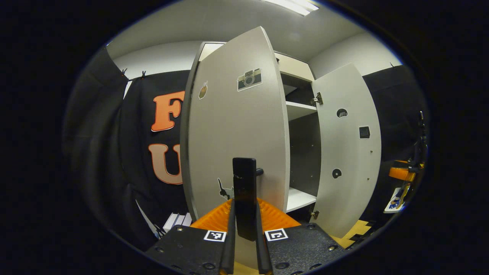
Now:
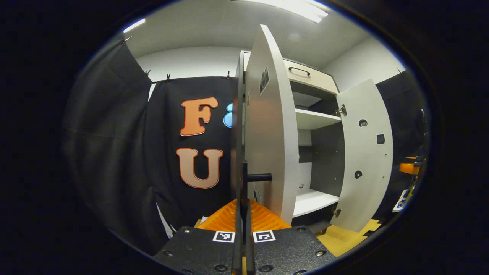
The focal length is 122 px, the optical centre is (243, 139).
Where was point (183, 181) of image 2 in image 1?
[157, 178]
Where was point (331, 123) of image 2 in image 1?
[306, 114]
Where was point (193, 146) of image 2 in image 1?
[163, 141]
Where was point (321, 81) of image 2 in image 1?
[295, 69]
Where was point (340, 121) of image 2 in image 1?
[315, 111]
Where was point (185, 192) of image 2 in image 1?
[160, 189]
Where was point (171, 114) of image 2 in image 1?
[144, 109]
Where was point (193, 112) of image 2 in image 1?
[164, 107]
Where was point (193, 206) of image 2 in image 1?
[167, 203]
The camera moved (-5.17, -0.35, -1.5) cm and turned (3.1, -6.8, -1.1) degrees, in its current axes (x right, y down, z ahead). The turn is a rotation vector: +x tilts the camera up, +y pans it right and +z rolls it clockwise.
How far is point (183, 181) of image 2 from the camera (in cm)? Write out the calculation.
Same point in image 1: (157, 178)
Lens distortion: too large to triangulate
Depth: about 36.2 cm
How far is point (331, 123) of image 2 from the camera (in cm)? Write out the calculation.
Same point in image 1: (306, 114)
Lens distortion: too large to triangulate
Depth: about 26.0 cm
